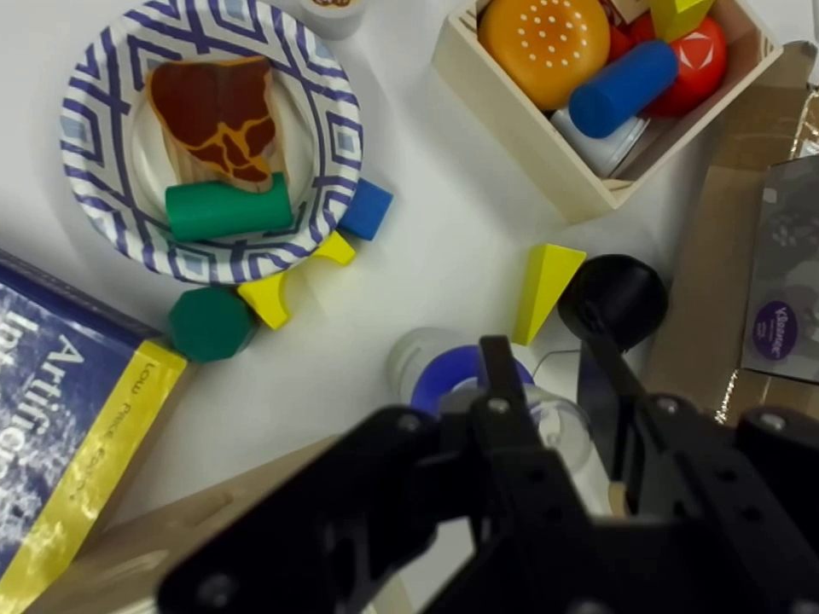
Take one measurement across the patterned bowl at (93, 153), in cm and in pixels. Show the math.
True size ≈ 14.9 cm
Edges: (60, 142), (363, 142)
Apparent size = 363 - 60 = 303 px
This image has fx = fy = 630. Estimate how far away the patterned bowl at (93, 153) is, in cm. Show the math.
Distance = focal length × true size / apparent size = 630 × 14.9 / 303 = 31.0 cm
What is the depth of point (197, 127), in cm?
32.2
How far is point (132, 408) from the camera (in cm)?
30.4
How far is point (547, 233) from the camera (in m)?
0.390
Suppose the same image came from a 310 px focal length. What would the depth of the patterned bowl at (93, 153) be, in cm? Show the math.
Distance = focal length × true size / apparent size = 310 × 14.9 / 303 = 15.2 cm
